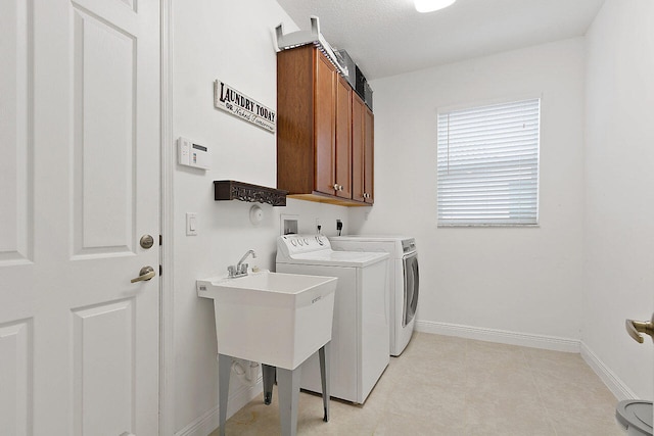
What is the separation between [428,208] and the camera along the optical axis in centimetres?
328

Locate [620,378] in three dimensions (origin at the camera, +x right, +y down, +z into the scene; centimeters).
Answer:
(187, 102, 200)

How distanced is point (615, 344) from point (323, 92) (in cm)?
264

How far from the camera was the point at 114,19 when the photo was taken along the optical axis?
1.24 meters

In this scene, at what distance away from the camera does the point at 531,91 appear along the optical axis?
2893 mm

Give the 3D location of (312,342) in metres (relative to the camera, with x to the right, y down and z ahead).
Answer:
(-0.07, 0.63, 1.59)

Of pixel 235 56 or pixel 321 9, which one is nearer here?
pixel 235 56

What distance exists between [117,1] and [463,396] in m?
2.78

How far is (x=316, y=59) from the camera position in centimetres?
222

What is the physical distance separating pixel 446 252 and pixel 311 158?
183 cm

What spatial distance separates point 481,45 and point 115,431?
3680 millimetres

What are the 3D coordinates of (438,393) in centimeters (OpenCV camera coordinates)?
(74, 117, 209)

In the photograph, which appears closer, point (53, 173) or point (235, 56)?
point (53, 173)

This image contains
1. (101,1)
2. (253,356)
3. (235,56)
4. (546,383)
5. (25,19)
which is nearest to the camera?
(25,19)

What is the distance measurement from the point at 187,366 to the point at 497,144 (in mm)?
3120

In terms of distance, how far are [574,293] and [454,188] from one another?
1379 millimetres

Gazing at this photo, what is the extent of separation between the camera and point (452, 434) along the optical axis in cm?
168

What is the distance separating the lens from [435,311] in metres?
3.24

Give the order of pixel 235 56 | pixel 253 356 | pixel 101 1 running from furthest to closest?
pixel 235 56 > pixel 253 356 > pixel 101 1

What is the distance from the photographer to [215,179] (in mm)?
1748

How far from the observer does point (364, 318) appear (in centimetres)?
195

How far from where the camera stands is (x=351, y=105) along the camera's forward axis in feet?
9.39

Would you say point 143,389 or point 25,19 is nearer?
point 25,19
